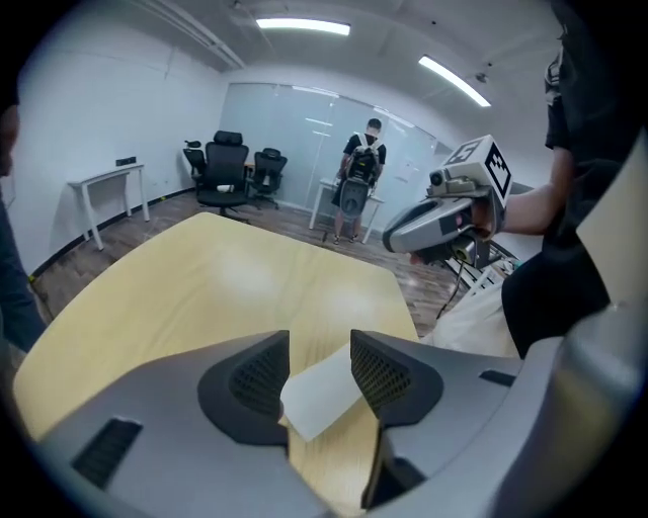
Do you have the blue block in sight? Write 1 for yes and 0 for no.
0
Which object has the greater depth, the surface at x=333, y=141 or the person at x=374, y=127? Write "none" for anything that's not in the picture.
the surface at x=333, y=141
What's the z-distance of the surface at x=425, y=283 from the camera? Roughly is fine.
2.0 metres
